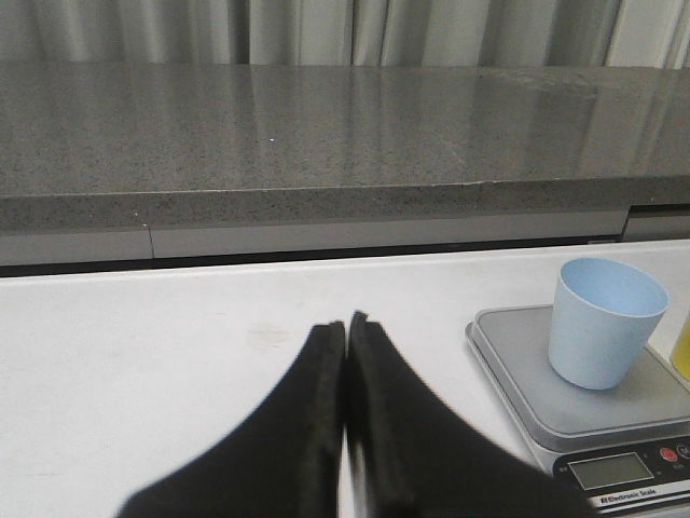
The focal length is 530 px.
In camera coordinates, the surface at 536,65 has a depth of 122.6 centimeters.
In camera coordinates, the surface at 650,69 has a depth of 122.7 centimeters.
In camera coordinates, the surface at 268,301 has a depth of 55.7 centimeters.
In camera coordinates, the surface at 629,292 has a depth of 41.4 centimeters.
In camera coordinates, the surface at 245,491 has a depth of 6.0 centimeters.
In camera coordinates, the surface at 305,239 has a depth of 62.2 centimeters.
